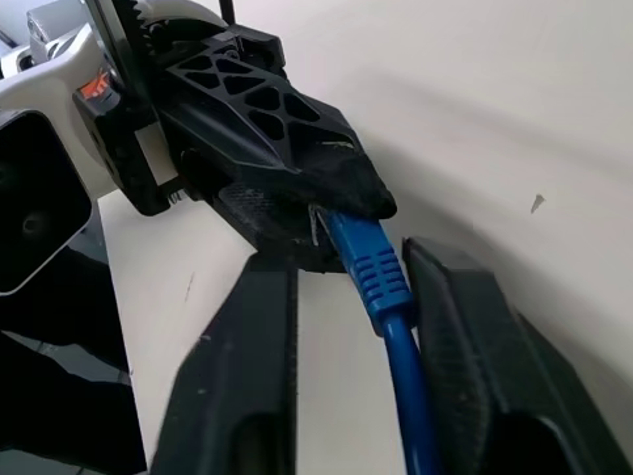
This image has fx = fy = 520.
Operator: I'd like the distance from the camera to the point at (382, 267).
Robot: 9.5 cm
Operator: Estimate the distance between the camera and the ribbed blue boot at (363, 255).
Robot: 9.7 cm
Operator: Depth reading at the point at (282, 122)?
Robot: 11.0 cm
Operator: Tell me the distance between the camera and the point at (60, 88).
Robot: 16.0 cm
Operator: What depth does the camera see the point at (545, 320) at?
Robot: 13.9 cm
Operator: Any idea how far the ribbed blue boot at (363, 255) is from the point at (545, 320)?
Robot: 6.9 cm
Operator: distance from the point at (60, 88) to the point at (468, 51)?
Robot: 15.3 cm
